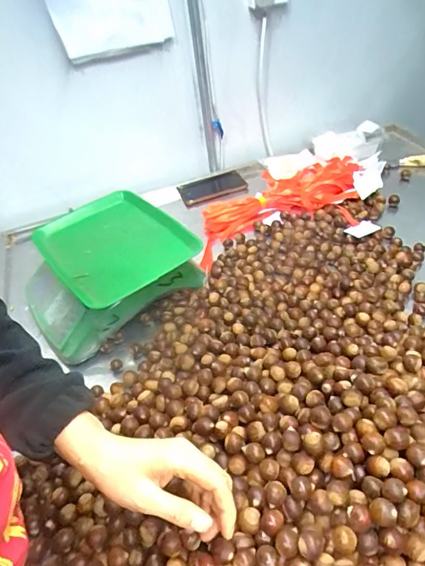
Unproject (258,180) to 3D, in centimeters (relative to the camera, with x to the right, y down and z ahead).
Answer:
(10.5, -23.4, 93.6)

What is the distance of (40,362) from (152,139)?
0.672 meters

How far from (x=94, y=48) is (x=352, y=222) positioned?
607 mm

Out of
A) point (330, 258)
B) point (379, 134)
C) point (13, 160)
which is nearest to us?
point (330, 258)

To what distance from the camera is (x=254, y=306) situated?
0.697m

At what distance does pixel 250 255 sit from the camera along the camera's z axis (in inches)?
30.85

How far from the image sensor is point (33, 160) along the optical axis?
86.9 centimetres

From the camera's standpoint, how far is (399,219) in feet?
3.362

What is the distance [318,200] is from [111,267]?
46.0cm

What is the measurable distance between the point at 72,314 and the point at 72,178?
1.290ft

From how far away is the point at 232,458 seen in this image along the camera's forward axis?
1.561 ft

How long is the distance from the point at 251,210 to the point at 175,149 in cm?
24.9

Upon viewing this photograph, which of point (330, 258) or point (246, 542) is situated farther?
point (330, 258)

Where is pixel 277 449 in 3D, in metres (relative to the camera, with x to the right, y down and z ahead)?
(0.074, 0.190, 0.466)

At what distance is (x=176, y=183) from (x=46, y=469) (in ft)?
2.284

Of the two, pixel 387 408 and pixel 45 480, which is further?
pixel 45 480

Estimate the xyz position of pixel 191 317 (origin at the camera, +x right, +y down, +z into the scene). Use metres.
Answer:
(-0.035, 0.059, 0.694)

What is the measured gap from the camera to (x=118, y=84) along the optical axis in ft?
2.757

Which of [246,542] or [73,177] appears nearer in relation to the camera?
[246,542]

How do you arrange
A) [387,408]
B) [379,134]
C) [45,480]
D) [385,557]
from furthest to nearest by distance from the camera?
[379,134] → [45,480] → [387,408] → [385,557]

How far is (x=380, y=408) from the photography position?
1.479 feet

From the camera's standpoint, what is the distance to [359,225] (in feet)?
2.654

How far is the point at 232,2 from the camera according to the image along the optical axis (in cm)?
76.6
